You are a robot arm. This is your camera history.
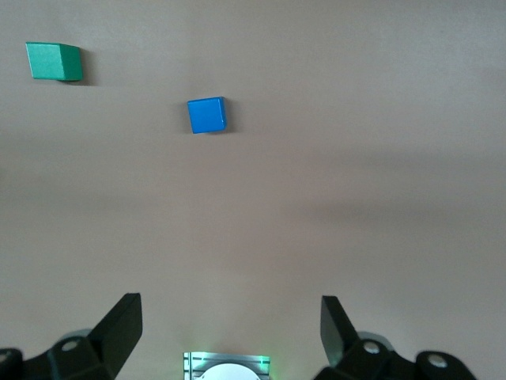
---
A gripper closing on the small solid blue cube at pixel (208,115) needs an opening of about 6 centimeters.
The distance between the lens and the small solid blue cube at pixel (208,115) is 47 centimeters.
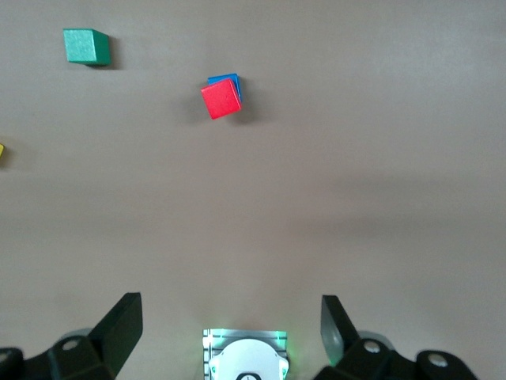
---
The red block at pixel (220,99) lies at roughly 47 centimeters from the camera.
